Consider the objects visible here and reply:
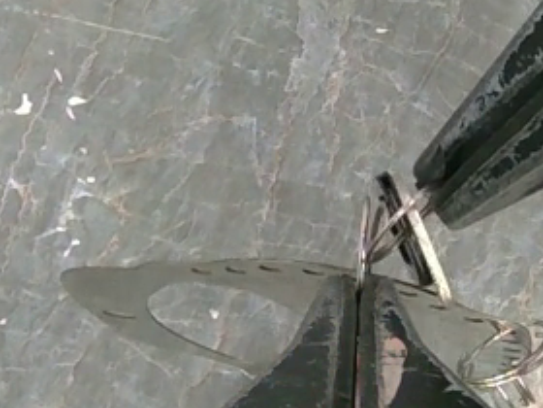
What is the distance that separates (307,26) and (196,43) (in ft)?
0.189

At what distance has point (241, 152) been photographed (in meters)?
0.418

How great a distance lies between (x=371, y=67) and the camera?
42.9 centimetres

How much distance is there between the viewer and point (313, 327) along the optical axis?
0.394 ft

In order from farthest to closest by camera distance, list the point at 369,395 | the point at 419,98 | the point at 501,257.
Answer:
1. the point at 419,98
2. the point at 501,257
3. the point at 369,395

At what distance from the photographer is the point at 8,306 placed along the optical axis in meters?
0.401

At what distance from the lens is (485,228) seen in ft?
1.318

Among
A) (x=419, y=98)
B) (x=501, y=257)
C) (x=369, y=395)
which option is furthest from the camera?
(x=419, y=98)

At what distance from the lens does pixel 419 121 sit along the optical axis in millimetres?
420

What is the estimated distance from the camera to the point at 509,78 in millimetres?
112

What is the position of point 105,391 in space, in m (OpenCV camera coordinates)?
(-0.073, 0.084, 0.388)

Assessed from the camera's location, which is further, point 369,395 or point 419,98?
point 419,98

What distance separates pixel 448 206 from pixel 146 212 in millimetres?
295

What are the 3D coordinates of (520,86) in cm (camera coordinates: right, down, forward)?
(3.4, -1.6, 11.1)

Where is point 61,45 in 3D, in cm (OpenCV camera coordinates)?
(-10.5, -8.0, 43.8)

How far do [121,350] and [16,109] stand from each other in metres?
0.132

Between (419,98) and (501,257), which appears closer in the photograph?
(501,257)

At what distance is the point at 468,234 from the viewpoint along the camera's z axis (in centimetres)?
40.2

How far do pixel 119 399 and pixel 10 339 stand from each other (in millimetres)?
57

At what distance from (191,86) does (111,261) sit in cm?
9.6

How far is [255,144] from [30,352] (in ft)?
0.463

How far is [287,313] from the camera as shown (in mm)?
395
